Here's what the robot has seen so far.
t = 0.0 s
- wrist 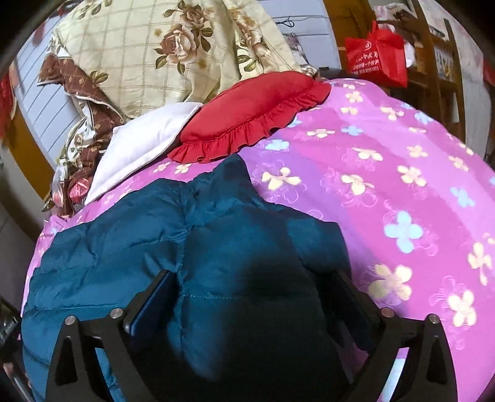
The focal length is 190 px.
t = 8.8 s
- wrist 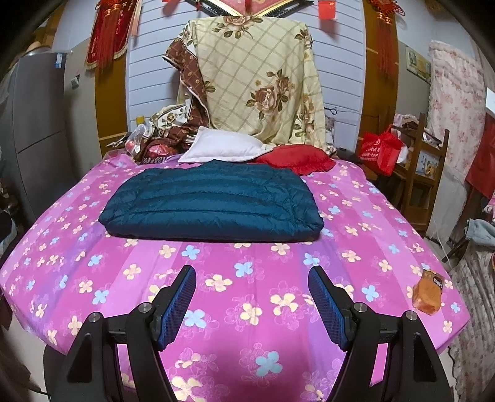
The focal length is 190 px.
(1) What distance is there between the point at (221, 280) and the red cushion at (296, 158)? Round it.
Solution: 0.65 metres.
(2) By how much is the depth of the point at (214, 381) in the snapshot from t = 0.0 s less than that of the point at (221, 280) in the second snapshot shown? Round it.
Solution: 0.27 metres.
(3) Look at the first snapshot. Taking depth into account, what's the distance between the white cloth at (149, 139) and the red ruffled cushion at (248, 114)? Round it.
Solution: 0.26 metres.
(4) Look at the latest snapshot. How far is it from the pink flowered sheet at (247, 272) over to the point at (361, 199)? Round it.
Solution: 0.53 metres.
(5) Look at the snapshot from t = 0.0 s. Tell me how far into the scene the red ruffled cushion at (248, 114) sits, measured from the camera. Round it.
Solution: 0.32 metres.
